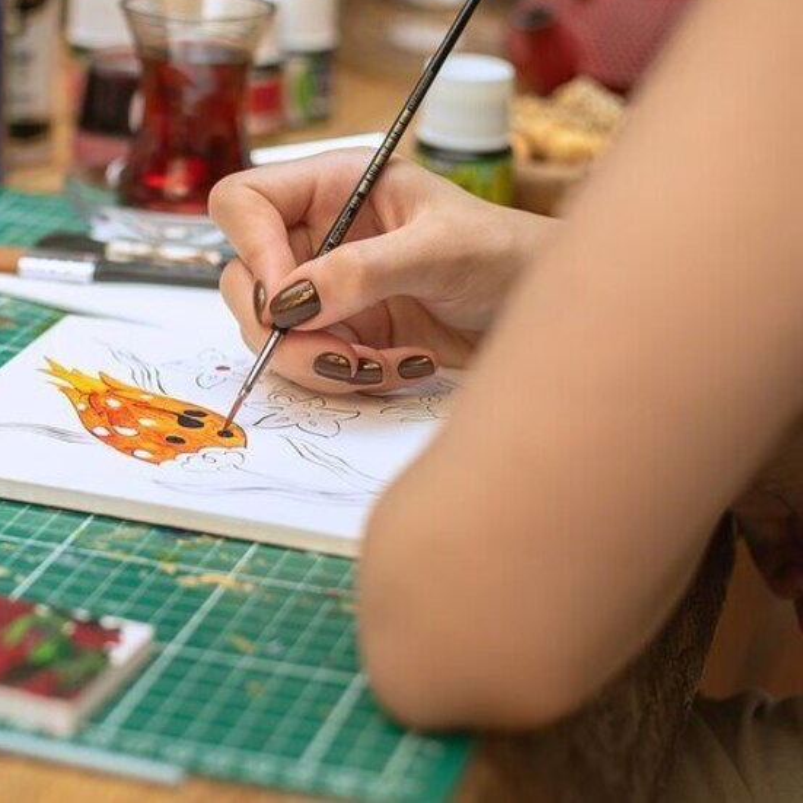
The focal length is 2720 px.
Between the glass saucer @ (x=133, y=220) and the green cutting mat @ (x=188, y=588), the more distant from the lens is the glass saucer.
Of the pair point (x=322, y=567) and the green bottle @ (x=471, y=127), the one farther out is the green bottle @ (x=471, y=127).
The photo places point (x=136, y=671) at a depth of 31.0 in.
